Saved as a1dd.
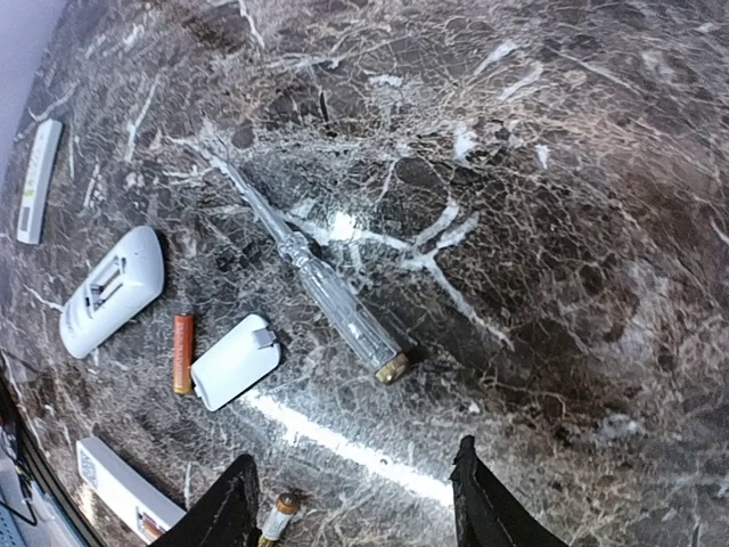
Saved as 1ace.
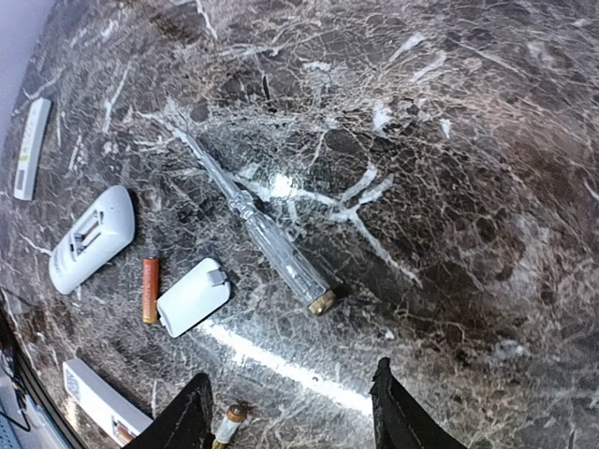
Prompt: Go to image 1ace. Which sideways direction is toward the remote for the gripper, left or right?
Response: Left

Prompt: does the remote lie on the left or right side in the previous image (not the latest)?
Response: Left

